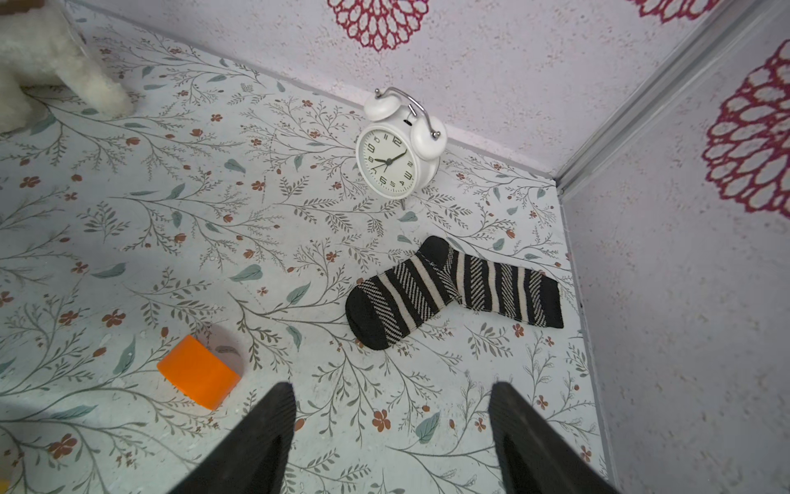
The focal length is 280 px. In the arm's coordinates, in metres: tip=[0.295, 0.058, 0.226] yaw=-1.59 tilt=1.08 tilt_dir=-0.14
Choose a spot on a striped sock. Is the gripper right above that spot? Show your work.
Striped sock: pixel (401, 297)
Where the gripper would land: (344, 428)
Offset right in the image ≈ 0.058 m
Offset up in the image ≈ 0.132 m
Image right, in the arm's axes = (cos(yaw), sin(yaw)) = (cos(-1.59), sin(-1.59)) = (-0.019, -1.000)
Image up, in the arm's axes = (-sin(yaw), cos(yaw)) = (1.000, -0.019)
Move = offset right × image right + offset up × image up = 0.058 × (-0.019, -1.000) + 0.132 × (1.000, -0.019) = (0.131, -0.061) m
Target = tip + move = (0.295, 0.058) + (0.131, -0.061) = (0.426, -0.003) m
Length of the move = √(0.131² + (-0.061)²) = 0.145 m
Lined up (within 0.02 m)? 0.145 ≥ 0.02, so no
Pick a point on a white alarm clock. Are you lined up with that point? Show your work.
White alarm clock: pixel (401, 143)
Where the gripper would land: (344, 428)
Offset right in the image ≈ 0.037 m
Offset up in the image ≈ 0.285 m
Image right, in the arm's axes = (cos(yaw), sin(yaw)) = (cos(-1.59), sin(-1.59)) = (-0.019, -1.000)
Image up, in the arm's axes = (-sin(yaw), cos(yaw)) = (1.000, -0.019)
Move = offset right × image right + offset up × image up = 0.037 × (-0.019, -1.000) + 0.285 × (1.000, -0.019) = (0.284, -0.042) m
Target = tip + move = (0.295, 0.058) + (0.284, -0.042) = (0.579, 0.016) m
Length of the move = √(0.284² + (-0.042)²) = 0.287 m
Lined up (within 0.02 m)? 0.287 ≥ 0.02, so no
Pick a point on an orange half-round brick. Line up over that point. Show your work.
Orange half-round brick: pixel (193, 369)
Where the gripper would land: (344, 428)
Offset right in the image ≈ -0.135 m
Offset up in the image ≈ 0.037 m
Image right, in the arm's axes = (cos(yaw), sin(yaw)) = (cos(-1.59), sin(-1.59)) = (-0.019, -1.000)
Image up, in the arm's axes = (-sin(yaw), cos(yaw)) = (1.000, -0.019)
Move = offset right × image right + offset up × image up = -0.135 × (-0.019, -1.000) + 0.037 × (1.000, -0.019) = (0.040, 0.134) m
Target = tip + move = (0.295, 0.058) + (0.040, 0.134) = (0.335, 0.192) m
Length of the move = √(0.040² + 0.134²) = 0.140 m
Lined up before the move (within 0.02 m)? 0.140 ≥ 0.02, so no
